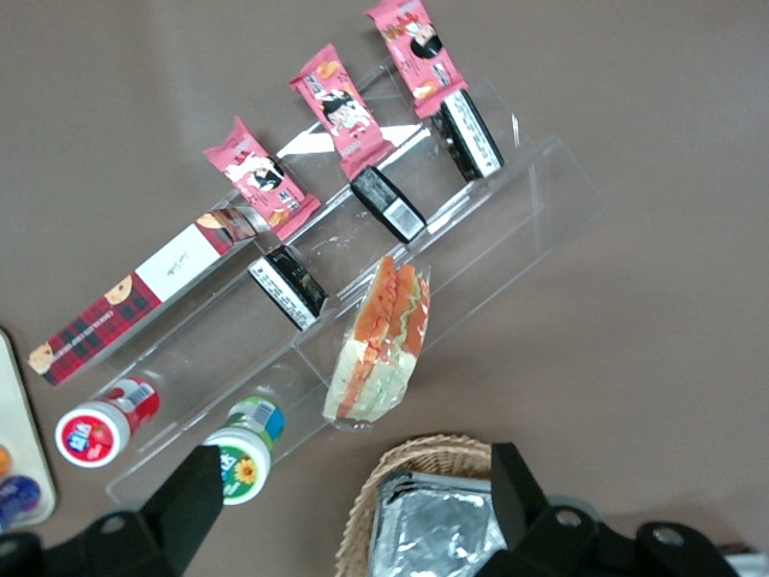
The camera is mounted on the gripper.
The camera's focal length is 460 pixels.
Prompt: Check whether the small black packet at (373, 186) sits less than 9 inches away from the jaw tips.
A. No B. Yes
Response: A

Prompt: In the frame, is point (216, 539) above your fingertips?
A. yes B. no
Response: B

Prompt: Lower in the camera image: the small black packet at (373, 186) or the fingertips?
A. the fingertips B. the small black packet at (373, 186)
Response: A

